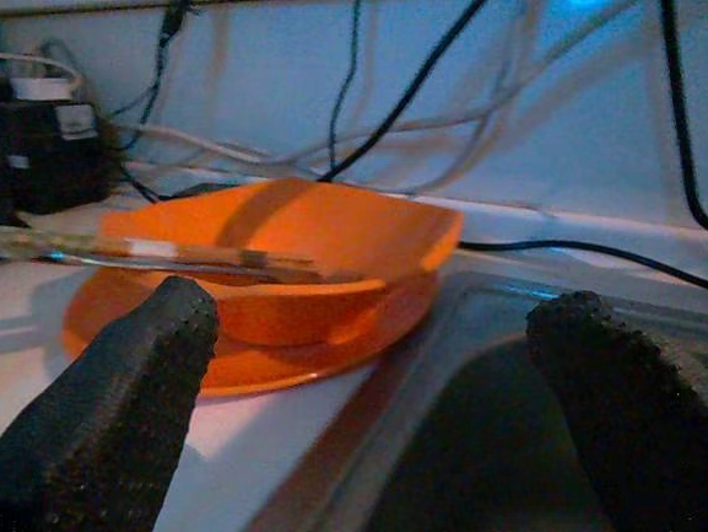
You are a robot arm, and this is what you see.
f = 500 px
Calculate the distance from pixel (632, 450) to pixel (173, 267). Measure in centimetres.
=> 21.9 centimetres.
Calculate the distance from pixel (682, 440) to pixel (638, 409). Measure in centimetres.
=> 0.8 centimetres.
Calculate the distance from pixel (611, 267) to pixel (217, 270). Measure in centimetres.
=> 28.9 centimetres.
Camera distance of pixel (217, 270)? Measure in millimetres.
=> 270 millimetres.
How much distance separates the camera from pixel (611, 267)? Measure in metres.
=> 0.374 metres.
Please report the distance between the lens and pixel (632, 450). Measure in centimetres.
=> 7.4 centimetres.
